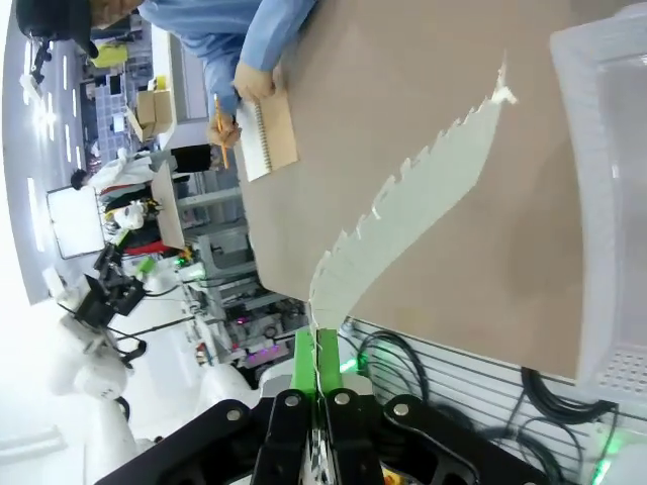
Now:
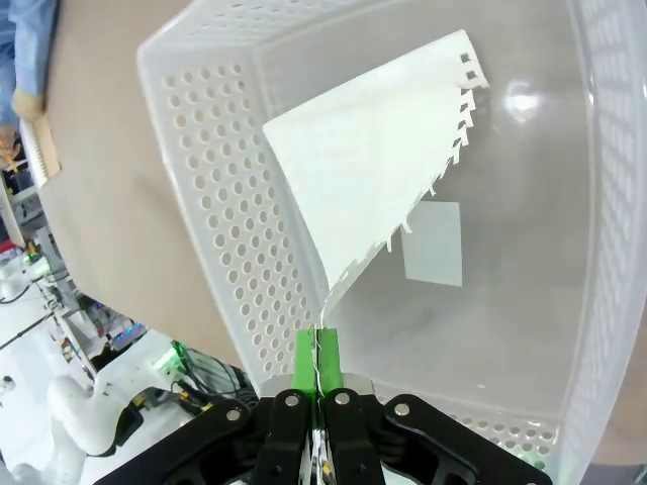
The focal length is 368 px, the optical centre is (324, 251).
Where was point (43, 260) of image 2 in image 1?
[199, 265]
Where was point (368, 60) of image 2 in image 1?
out of view
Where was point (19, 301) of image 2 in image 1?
[161, 299]
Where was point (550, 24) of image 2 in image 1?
out of view
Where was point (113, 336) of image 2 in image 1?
[250, 353]
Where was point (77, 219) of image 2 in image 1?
[306, 210]
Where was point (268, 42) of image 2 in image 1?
[609, 63]
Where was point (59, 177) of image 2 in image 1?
[288, 169]
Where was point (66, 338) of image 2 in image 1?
[202, 343]
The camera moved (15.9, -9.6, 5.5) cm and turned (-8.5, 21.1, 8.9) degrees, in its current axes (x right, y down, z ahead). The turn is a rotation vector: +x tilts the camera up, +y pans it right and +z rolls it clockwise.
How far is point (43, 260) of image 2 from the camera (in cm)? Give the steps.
Same point in image 1: (199, 265)
Lens distortion: too large to triangulate
Depth ~ 198.0 cm
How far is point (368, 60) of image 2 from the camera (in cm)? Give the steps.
Same point in image 1: out of view, so can't triangulate
Depth ~ 17.1 cm
